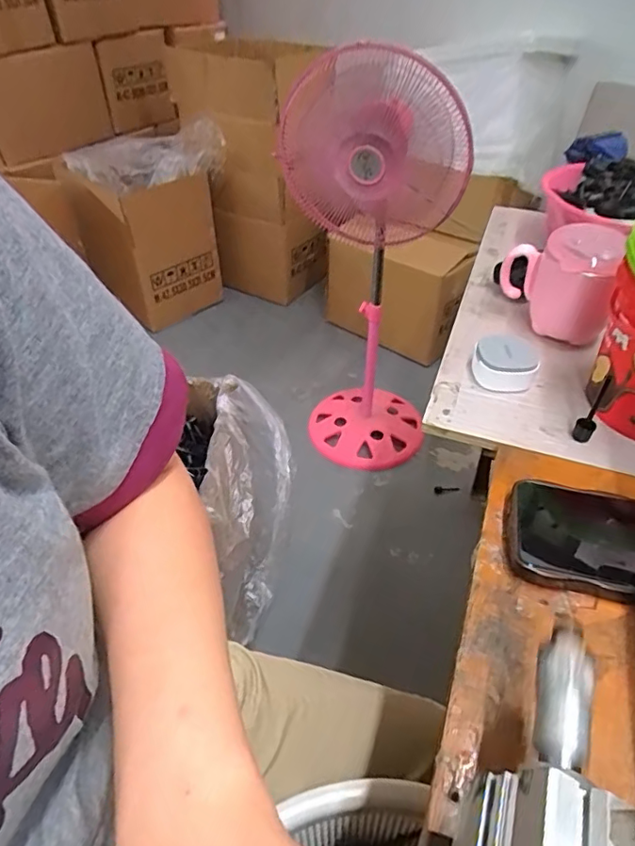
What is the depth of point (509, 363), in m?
0.48
